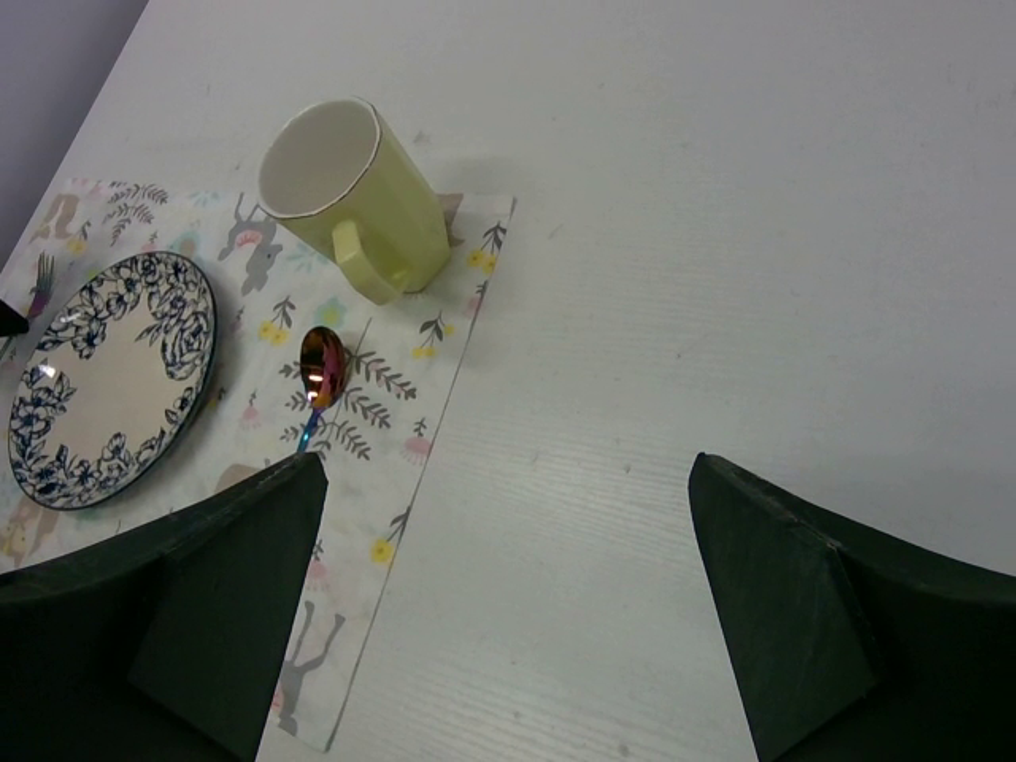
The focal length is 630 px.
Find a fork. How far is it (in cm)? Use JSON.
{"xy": [43, 270], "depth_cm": 61.1}
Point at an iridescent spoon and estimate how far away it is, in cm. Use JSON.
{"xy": [323, 356], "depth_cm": 40.3}
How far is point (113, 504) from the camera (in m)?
0.46
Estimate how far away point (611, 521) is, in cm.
32.0
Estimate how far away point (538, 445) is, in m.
0.35
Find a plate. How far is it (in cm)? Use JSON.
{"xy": [115, 380], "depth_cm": 50.1}
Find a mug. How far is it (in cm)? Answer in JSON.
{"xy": [329, 151], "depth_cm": 36.2}
